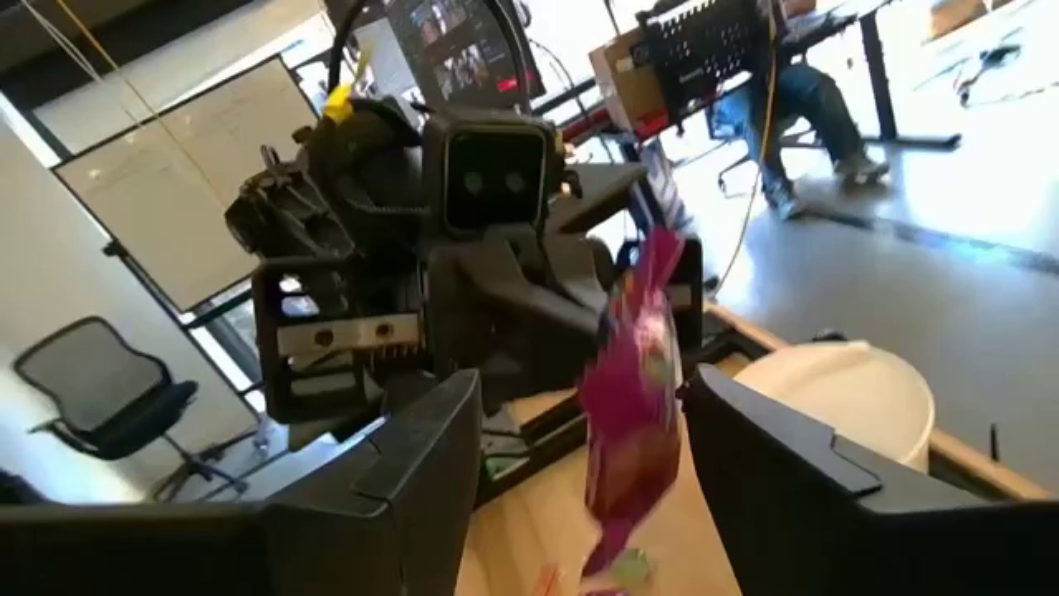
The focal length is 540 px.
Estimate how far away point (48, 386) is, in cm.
269.2
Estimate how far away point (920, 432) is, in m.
0.342
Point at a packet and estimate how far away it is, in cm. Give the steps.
Pixel: (637, 389)
Edge pixels: (579, 400), (677, 402)
Span in the image = √((677 - 579)² + (402 - 400)²) = 98 px
Actual span ≈ 1.9 cm
Distance = focal length × actual span / span in the image = 540 × 1.9 / 98 = 10.5 cm
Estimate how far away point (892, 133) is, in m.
3.006
